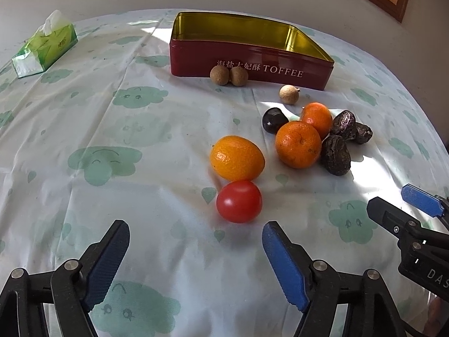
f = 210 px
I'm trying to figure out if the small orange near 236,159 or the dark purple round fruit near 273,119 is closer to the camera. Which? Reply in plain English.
The small orange near 236,159 and the dark purple round fruit near 273,119 differ in depth, and the closer of them is the small orange.
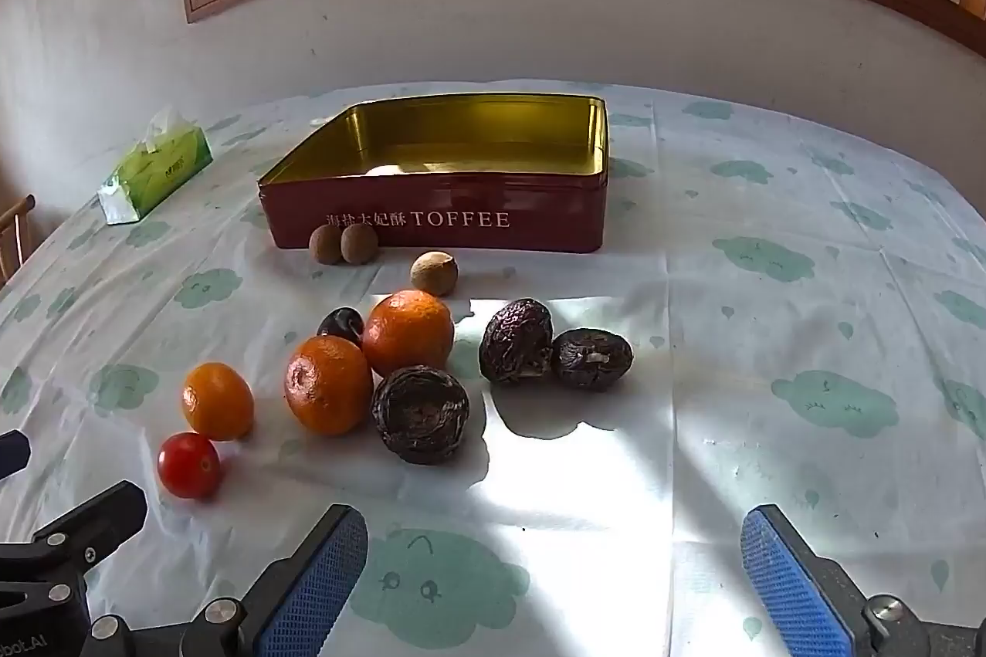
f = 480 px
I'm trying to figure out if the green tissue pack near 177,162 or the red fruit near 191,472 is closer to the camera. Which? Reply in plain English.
The green tissue pack near 177,162 and the red fruit near 191,472 differ in depth, and the closer of them is the red fruit.
